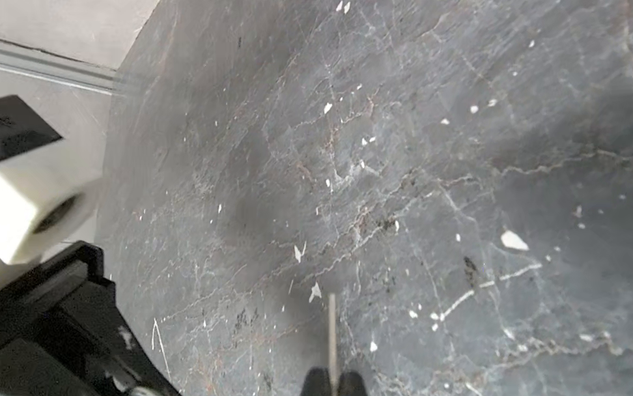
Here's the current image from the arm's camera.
Which object has the greater depth, the spot at (580, 287) or the spot at (56, 376)?
The spot at (56, 376)
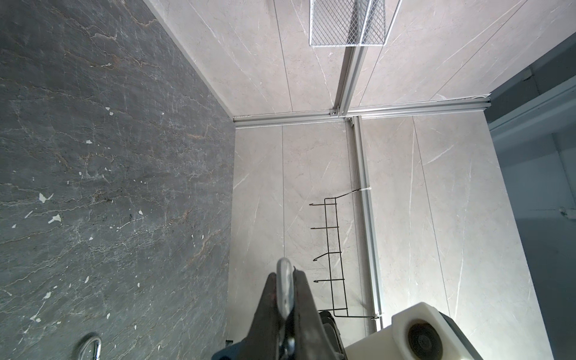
Which object has the greater depth, the spot at (52, 145) or the spot at (234, 43)?
The spot at (234, 43)
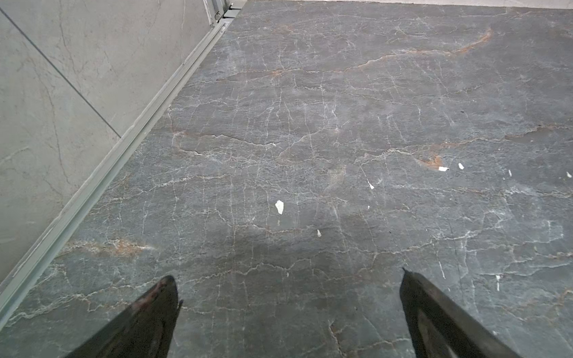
Which object has the greater depth, the spot at (260, 278) or the spot at (114, 131)?
The spot at (114, 131)
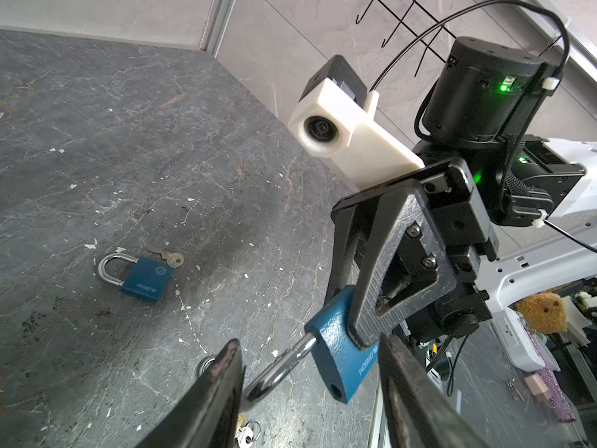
Which object has the greater depth, the spot at (43, 115) or the spot at (347, 70)?
The spot at (43, 115)
